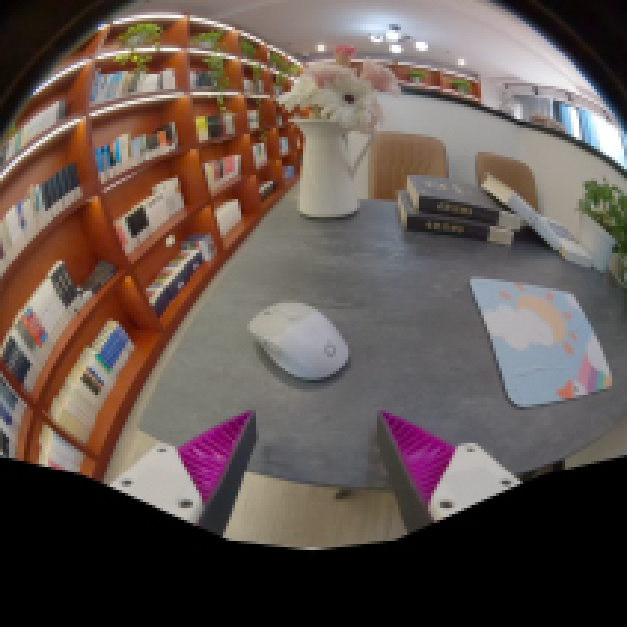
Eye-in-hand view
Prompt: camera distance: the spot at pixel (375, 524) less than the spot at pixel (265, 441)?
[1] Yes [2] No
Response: [2]

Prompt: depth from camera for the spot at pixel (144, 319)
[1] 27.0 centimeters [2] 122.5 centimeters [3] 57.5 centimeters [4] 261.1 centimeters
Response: [2]

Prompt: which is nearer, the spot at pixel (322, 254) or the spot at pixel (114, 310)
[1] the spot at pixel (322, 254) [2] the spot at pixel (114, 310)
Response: [1]

